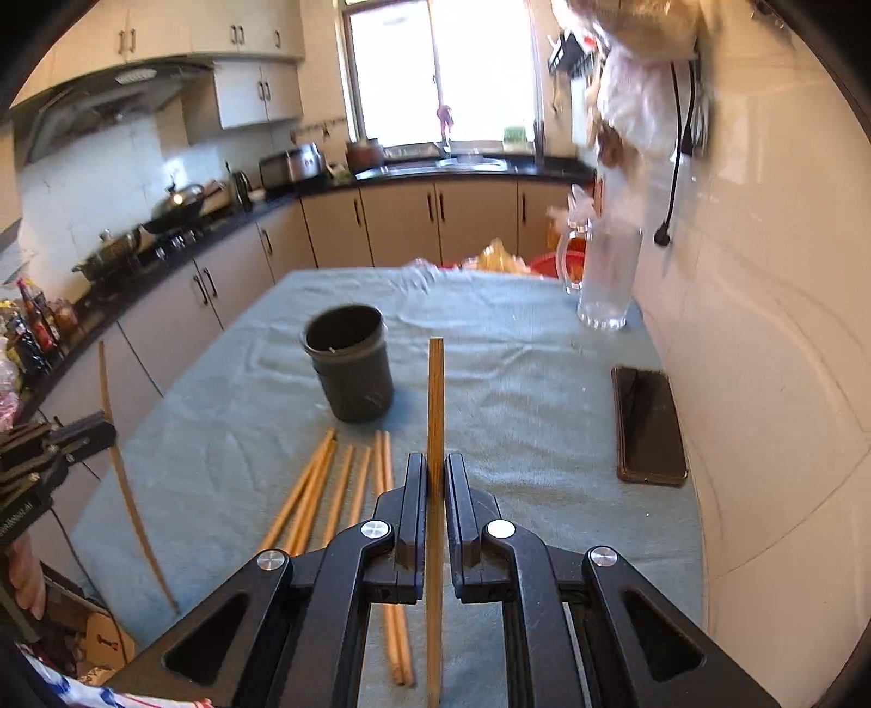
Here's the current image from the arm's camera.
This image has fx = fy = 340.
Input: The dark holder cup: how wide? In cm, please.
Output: 7.0
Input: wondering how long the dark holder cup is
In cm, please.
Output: 12.1
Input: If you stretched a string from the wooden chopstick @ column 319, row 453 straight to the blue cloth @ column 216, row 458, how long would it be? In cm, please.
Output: 13.4
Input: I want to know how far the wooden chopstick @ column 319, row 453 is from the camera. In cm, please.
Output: 32.1
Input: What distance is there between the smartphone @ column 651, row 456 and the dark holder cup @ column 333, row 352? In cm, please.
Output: 31.7
